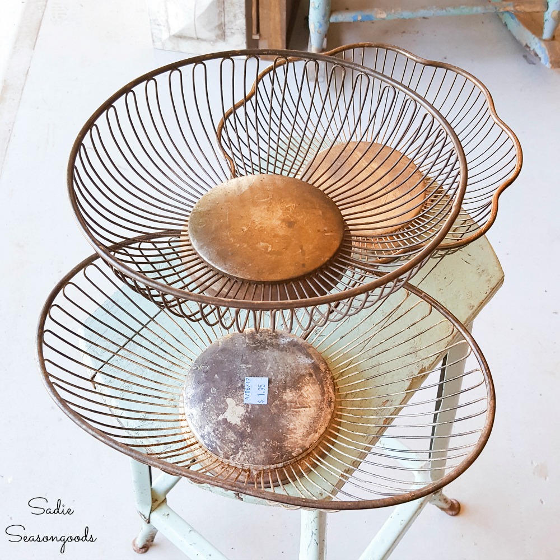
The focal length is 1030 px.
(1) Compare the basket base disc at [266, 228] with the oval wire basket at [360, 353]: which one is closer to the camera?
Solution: the basket base disc
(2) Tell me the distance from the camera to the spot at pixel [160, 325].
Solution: 78 centimetres
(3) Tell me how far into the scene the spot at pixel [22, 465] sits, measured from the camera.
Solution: 108 centimetres
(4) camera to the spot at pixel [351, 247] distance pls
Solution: 67 centimetres
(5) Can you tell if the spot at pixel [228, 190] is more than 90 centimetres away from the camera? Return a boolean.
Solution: false
